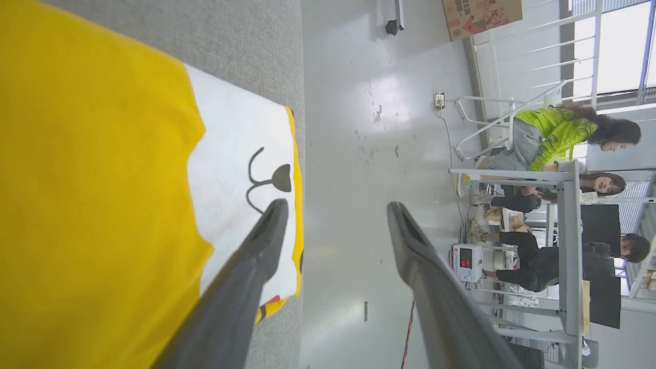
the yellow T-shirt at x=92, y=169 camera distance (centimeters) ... 10
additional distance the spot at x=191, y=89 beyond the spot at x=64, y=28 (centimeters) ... 4
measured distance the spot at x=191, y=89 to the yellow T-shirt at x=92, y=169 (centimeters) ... 6
